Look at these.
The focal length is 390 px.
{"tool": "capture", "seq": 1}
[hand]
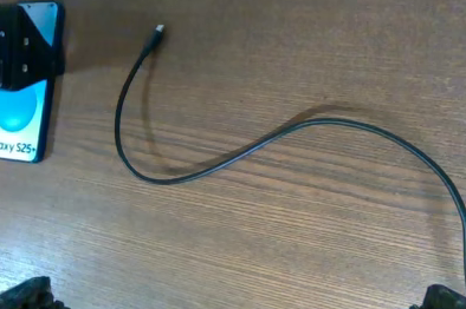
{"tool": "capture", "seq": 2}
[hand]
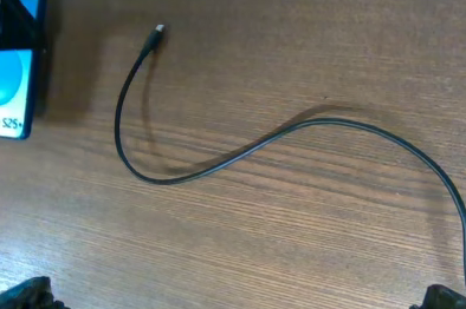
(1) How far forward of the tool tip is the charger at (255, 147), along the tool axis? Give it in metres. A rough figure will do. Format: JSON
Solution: {"estimate_m": 0.21}
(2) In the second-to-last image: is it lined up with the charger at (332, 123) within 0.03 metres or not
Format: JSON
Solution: {"estimate": false}
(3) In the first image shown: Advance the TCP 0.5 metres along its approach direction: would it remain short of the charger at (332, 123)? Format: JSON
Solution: {"estimate": false}
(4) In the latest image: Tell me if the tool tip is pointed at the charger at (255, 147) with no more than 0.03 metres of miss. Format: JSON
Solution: {"estimate": false}
